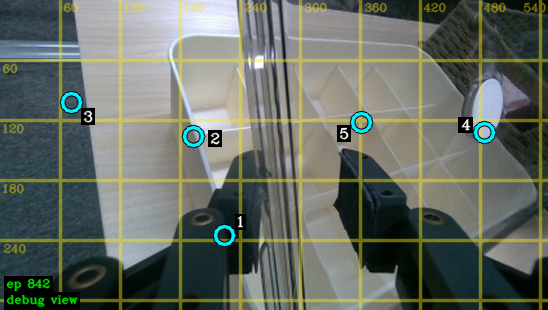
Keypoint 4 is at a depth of 28.0 centimeters.
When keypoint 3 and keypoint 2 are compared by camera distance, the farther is keypoint 3.
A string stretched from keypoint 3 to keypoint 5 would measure 95.4 centimeters.
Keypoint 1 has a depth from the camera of 6.4 centimeters.
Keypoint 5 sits 27.4 centimeters from the camera.
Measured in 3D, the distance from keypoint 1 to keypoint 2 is 10.7 centimeters.
